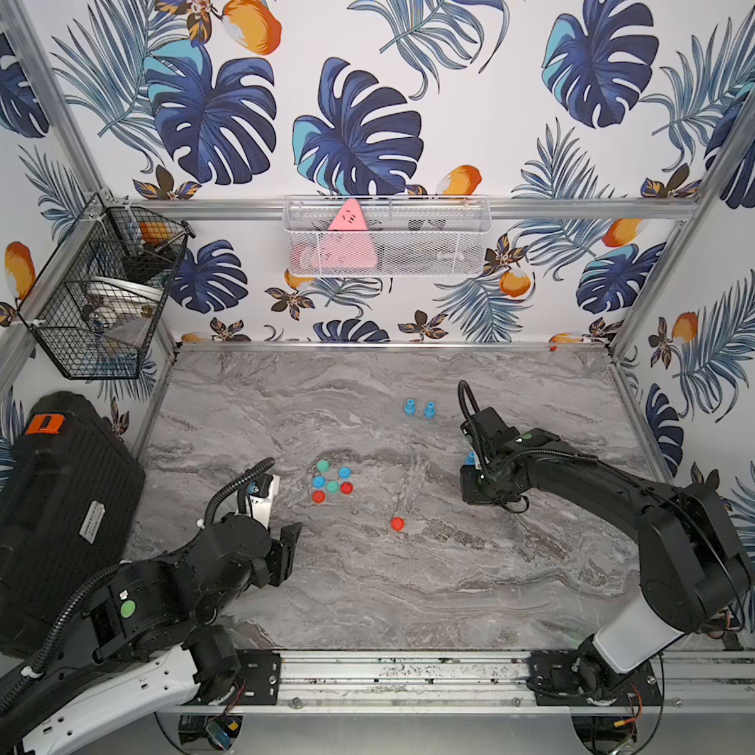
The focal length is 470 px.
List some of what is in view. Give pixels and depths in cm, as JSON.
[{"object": "black plastic tool case", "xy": [67, 513], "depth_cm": 72.6}, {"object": "aluminium base rail", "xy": [313, 680], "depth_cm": 77.3}, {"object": "black wire basket", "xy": [96, 313], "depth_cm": 84.7}]
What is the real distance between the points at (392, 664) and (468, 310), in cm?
81.5
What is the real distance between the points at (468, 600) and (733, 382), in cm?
63.2
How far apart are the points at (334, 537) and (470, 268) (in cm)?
59.5
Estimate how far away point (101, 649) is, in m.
0.441
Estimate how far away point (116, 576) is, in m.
0.490
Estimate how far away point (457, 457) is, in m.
1.035
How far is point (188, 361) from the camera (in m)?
1.218
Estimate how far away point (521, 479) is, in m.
0.652
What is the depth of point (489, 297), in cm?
116.0
